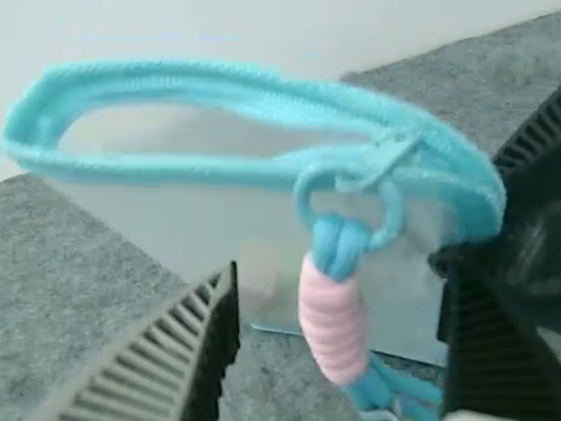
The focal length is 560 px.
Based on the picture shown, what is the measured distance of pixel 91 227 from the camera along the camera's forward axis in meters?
0.405

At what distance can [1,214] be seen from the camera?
0.430 meters

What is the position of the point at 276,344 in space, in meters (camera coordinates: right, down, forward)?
(-0.002, 0.073, 0.309)

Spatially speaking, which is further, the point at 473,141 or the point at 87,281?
the point at 473,141

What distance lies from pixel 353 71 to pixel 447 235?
0.413 m

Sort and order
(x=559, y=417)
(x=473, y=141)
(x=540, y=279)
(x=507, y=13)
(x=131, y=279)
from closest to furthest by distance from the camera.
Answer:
1. (x=559, y=417)
2. (x=540, y=279)
3. (x=131, y=279)
4. (x=473, y=141)
5. (x=507, y=13)

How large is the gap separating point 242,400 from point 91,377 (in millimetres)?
210

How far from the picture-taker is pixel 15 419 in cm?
29.9

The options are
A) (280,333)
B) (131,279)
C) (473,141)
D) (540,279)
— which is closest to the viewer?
(540,279)

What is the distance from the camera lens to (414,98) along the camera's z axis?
1.557 ft

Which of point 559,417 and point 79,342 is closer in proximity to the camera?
point 559,417

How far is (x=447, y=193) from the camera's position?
0.404 ft

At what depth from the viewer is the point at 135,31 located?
1.431ft

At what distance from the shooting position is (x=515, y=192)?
141 millimetres

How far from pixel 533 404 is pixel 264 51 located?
44.0 centimetres

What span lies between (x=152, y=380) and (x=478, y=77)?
461mm

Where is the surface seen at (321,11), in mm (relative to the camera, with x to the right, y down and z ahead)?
(36, -174, 480)

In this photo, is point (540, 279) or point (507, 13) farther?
point (507, 13)

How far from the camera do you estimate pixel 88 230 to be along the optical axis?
0.404 metres

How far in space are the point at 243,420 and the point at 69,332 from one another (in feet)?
0.406

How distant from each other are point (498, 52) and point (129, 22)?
328 mm

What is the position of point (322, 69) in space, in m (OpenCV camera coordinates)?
(0.040, -0.132, 0.517)

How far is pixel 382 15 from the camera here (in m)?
0.502
